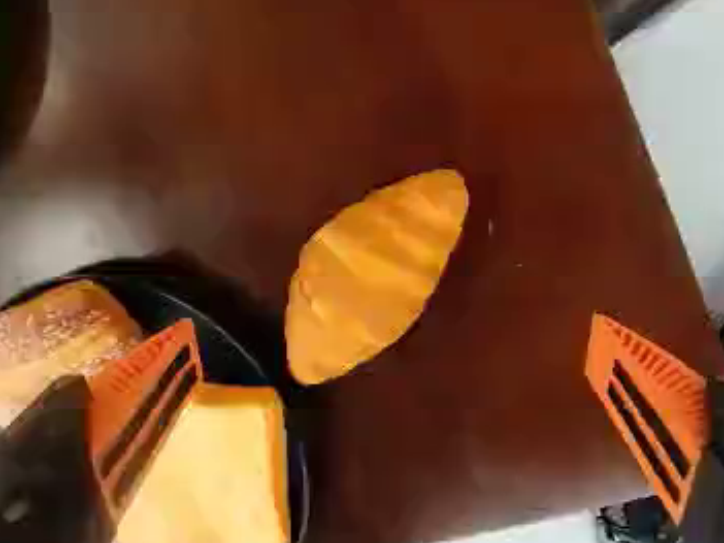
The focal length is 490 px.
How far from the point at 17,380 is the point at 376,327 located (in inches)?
7.76

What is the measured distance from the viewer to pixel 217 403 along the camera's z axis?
28.8cm

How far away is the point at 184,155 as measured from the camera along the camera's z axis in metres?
0.29

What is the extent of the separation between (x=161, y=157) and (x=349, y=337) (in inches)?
6.10

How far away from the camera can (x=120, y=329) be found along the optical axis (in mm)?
298

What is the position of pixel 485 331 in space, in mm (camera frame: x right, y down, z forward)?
(68, 32, 271)

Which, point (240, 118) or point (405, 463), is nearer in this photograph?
point (240, 118)

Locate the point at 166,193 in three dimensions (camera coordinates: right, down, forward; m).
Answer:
(-0.116, -0.048, 0.298)

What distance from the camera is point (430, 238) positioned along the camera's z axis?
0.23 meters

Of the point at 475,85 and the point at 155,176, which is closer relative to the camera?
the point at 475,85

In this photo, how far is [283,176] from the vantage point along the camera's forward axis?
0.901 feet

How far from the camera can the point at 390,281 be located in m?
0.24

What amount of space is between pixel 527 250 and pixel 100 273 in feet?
0.85

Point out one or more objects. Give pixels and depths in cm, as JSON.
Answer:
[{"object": "bread plate", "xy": [236, 354], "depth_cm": 30.6}]

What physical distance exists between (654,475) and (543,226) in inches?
5.32

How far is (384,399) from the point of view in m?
0.30

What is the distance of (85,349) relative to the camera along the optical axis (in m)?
0.28
